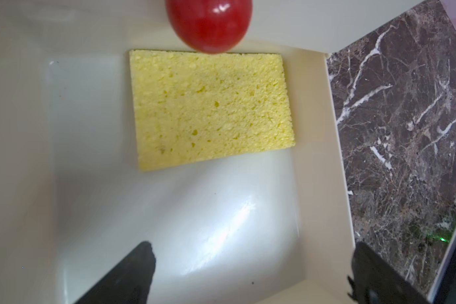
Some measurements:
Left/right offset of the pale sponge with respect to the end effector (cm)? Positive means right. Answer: -3.0
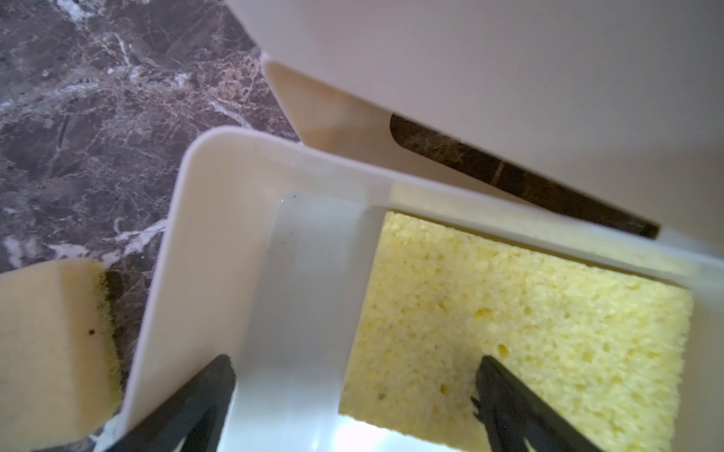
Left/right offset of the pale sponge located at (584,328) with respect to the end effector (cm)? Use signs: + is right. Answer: +8.5
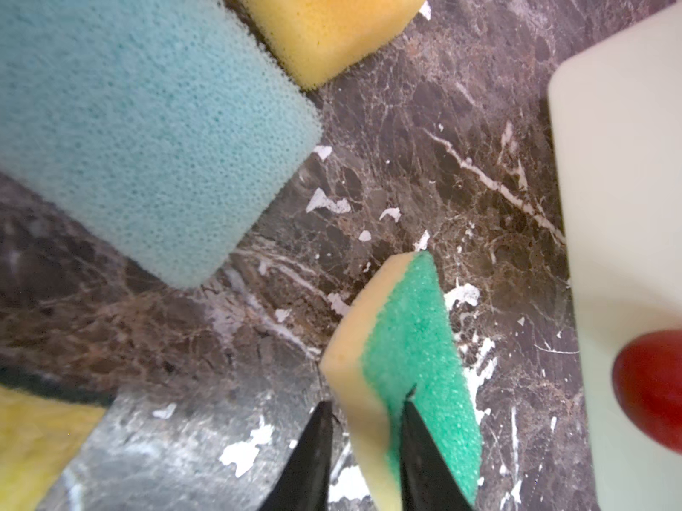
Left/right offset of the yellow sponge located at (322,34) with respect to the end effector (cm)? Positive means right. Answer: -1.5
